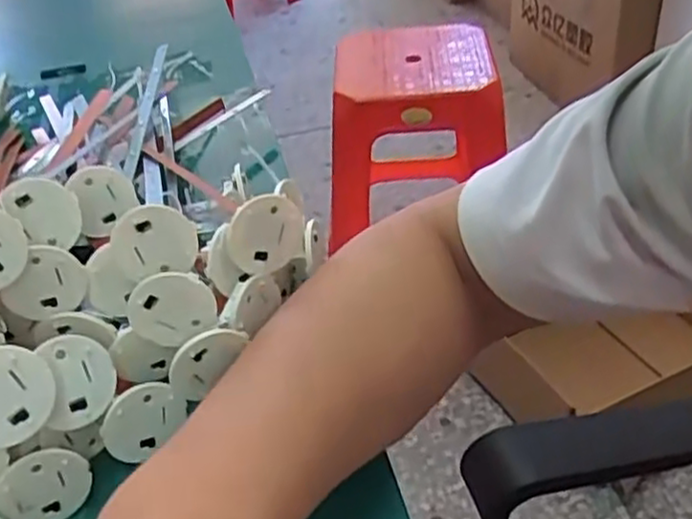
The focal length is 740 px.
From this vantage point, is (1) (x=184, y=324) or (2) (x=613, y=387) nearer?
(1) (x=184, y=324)

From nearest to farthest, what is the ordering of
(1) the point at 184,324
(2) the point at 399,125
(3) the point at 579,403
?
(1) the point at 184,324 → (3) the point at 579,403 → (2) the point at 399,125

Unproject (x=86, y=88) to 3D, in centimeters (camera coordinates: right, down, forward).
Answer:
(-22.5, -14.8, 63.4)

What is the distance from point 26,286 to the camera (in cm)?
33.3

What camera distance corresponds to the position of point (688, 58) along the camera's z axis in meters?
0.275

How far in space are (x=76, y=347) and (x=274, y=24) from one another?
65.62 inches

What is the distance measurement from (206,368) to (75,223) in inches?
3.85

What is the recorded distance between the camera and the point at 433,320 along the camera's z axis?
31.9 cm

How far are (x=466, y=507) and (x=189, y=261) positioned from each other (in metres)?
0.856

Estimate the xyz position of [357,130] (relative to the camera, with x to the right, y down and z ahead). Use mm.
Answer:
(17, -196, 1129)

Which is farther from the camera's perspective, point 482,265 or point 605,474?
point 605,474

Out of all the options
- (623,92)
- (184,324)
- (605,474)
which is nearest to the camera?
(623,92)

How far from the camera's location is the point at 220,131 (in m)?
0.531

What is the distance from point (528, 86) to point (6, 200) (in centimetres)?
163.8

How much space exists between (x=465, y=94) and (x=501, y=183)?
0.868 metres

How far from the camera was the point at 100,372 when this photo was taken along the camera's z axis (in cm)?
31.5

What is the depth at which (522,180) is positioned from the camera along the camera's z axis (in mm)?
323

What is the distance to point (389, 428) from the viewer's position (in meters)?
0.310

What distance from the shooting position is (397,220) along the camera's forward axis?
0.363 meters

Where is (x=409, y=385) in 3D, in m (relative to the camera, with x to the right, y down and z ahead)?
(0.026, 0.053, 0.312)

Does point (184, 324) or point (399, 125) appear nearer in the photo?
point (184, 324)

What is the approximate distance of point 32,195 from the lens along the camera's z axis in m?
0.336

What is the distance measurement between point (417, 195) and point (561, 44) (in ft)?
1.511
